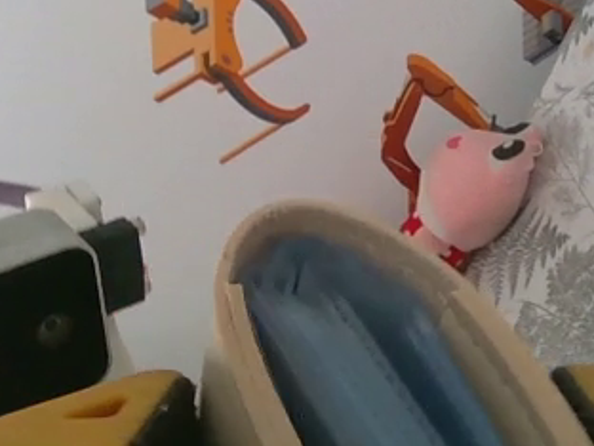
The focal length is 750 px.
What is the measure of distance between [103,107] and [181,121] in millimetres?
71

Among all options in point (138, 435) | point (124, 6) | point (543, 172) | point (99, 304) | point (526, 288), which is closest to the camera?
point (138, 435)

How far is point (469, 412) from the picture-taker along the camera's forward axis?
8.6cm

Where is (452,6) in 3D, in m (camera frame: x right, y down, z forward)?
(0.160, -0.223, 0.747)

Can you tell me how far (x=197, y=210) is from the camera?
735 mm

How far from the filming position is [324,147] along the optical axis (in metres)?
0.75

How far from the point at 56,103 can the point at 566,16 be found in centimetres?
52.9

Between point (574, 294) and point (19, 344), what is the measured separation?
1.406ft

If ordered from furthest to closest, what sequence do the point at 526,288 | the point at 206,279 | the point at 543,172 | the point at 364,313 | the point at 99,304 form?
the point at 206,279
the point at 543,172
the point at 526,288
the point at 99,304
the point at 364,313

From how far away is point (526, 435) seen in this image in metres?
0.08

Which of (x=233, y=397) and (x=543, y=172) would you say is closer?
(x=233, y=397)

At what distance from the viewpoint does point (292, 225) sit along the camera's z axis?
10.5 cm

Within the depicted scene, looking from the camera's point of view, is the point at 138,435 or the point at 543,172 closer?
the point at 138,435

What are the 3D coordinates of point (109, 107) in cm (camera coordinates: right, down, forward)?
(-17.2, -10.7, 70.2)

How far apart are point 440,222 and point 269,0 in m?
0.28

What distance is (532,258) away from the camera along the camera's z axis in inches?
23.14

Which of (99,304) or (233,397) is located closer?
(233,397)

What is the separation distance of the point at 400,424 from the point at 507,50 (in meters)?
0.74

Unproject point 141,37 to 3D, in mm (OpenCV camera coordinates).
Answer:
(-143, -173, 695)

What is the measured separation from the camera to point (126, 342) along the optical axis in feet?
2.44

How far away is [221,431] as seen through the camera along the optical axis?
0.299ft

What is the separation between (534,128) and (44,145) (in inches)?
17.19

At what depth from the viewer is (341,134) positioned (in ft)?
2.46
